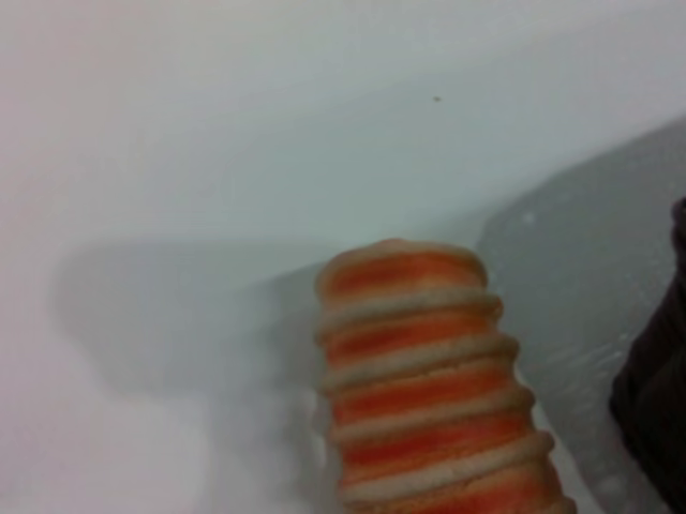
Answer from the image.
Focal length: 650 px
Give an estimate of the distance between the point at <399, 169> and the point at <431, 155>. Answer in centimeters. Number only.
1.5

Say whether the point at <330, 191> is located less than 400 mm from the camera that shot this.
Yes

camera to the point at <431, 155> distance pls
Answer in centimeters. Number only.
25.5

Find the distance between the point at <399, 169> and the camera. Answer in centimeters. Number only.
25.1

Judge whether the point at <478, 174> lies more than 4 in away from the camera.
Yes

